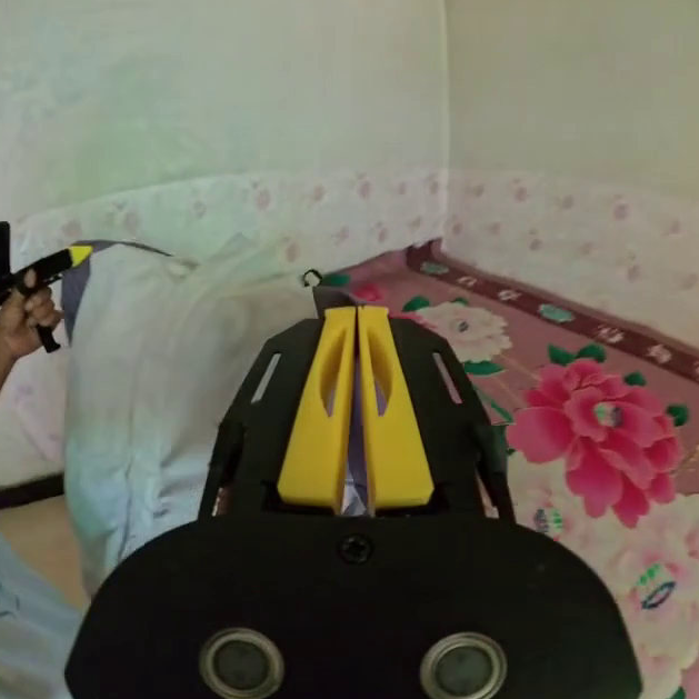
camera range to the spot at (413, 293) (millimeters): 1690
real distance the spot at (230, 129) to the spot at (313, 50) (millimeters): 613
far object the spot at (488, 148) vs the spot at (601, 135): spot at (488, 148)
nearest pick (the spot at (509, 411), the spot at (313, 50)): spot at (509, 411)
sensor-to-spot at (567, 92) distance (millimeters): 1032
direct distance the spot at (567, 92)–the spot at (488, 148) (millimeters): 620
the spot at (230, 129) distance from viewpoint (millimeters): 1115
